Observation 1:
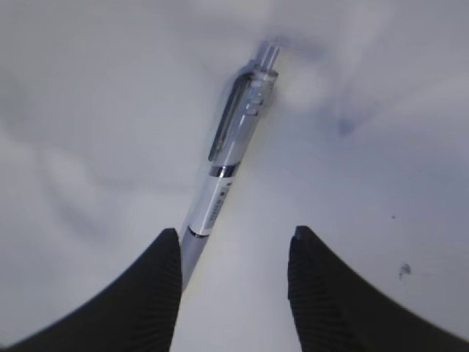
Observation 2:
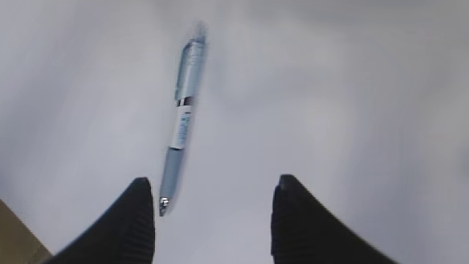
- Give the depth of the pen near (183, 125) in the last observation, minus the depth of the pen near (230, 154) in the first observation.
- 137 mm
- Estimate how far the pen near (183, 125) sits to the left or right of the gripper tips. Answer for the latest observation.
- 17 mm left
